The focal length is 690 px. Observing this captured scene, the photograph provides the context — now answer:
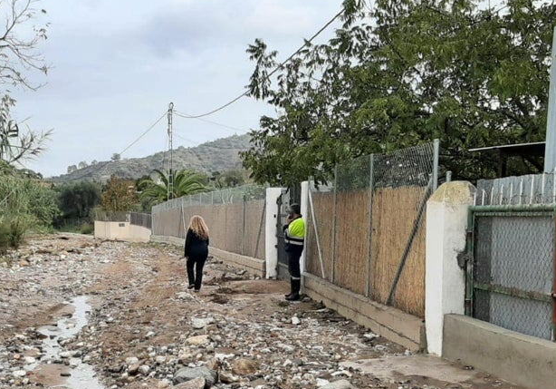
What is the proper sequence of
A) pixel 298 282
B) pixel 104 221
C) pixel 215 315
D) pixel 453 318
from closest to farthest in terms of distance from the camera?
pixel 453 318 → pixel 215 315 → pixel 298 282 → pixel 104 221

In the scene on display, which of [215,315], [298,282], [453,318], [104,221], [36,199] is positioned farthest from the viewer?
[104,221]

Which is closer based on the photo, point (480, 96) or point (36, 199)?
point (480, 96)

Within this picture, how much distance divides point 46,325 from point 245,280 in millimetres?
5819

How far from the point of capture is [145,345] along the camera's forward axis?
857 centimetres

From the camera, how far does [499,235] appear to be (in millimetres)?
7152

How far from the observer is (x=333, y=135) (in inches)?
499

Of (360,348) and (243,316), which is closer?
(360,348)

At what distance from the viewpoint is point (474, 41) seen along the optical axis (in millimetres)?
12433

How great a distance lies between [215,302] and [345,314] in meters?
2.43

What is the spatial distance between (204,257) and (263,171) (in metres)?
2.54

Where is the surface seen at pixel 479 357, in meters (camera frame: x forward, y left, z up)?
(6.86, -1.92, -1.58)

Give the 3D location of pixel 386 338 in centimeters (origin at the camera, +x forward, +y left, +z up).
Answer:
(873, -133, -180)

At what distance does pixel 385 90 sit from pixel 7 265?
11661 mm

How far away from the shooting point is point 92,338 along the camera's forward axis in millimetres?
9416

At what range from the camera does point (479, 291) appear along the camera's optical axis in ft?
24.2

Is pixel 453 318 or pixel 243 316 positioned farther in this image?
pixel 243 316

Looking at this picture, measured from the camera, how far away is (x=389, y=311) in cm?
872

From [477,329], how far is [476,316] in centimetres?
53

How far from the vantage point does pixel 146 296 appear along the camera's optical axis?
12911 millimetres

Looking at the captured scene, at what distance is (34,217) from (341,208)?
1556cm

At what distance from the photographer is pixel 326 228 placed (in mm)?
12136

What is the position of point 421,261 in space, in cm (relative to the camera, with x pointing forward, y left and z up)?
(817, -162, -78)
